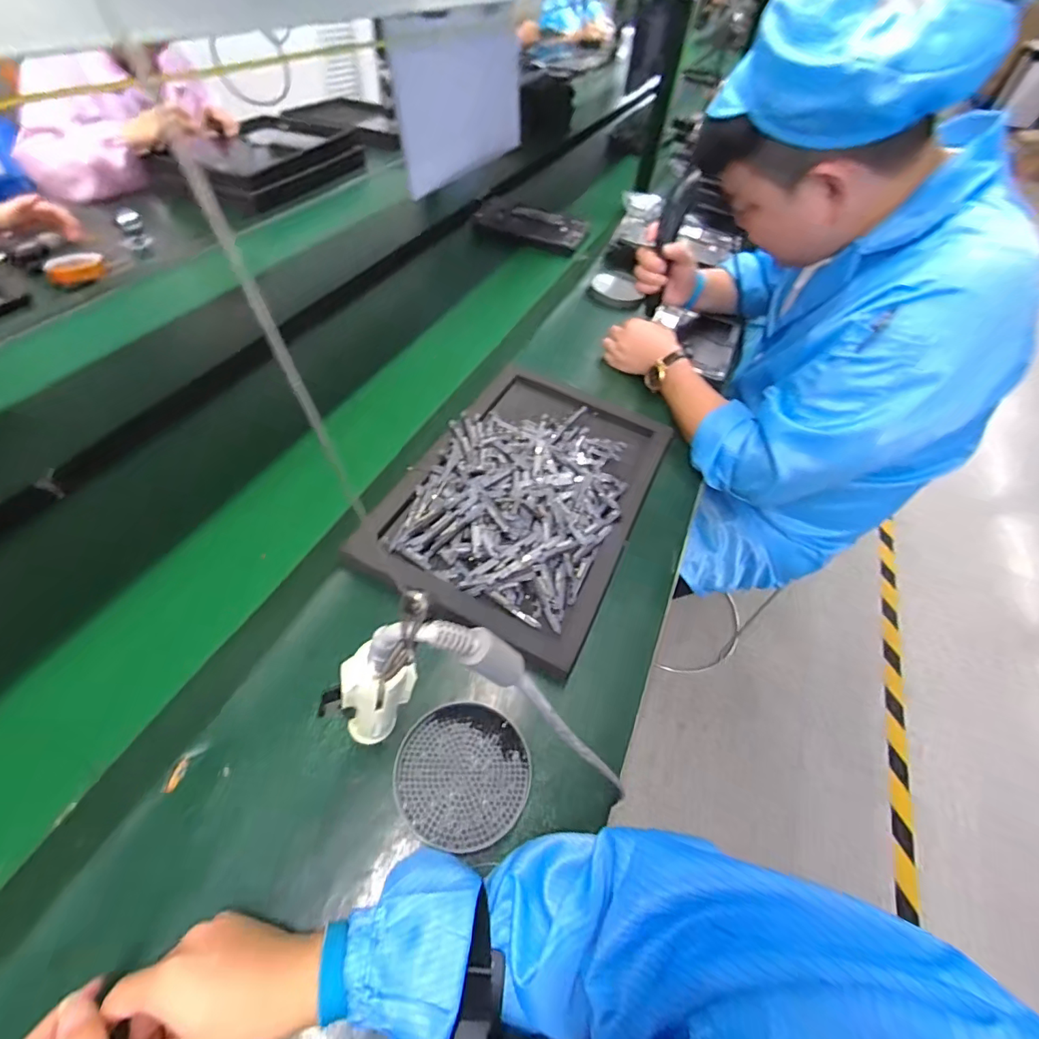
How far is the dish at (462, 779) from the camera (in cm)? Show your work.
Endpoints: (459, 701), (460, 856)
Actual size ≈ 13.7 cm
Size in the image = √((460 − 459)² + (856 − 701)²) = 155 px
Focal length ≈ 480 px
Distance = focal length × actual size / size in the image = 480 × 13.7 / 155 = 42.4 cm
